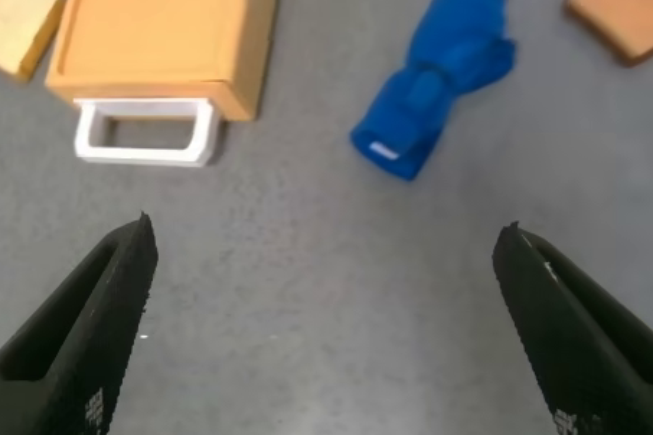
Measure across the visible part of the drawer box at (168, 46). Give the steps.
True span ≈ 20.4 cm
Edges: (59, 33), (265, 59)
Span in pixels = √((265 − 59)² + (59 − 33)²) = 208 px
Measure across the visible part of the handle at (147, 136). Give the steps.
True span ≈ 6.3 cm
Edges: (147, 98), (147, 164)
Span in pixels = 164 − 98 = 66 px
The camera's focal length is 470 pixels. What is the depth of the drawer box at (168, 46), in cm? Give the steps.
Distance from the camera = focal length × true span / span in pixels = 470 × 20.4 / 208 = 46.1 cm
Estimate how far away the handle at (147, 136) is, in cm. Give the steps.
Distance from the camera = focal length × true span / span in pixels = 470 × 6.3 / 66 = 44.9 cm
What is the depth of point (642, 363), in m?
0.080
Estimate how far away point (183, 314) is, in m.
0.446
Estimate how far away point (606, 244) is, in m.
0.362
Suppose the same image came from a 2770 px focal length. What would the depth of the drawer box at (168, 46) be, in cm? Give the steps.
Distance from the camera = focal length × true span / span in pixels = 2770 × 20.4 / 208 = 271.7 cm
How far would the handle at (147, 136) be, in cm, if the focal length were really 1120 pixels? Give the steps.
Distance from the camera = focal length × true span / span in pixels = 1120 × 6.3 / 66 = 106.9 cm
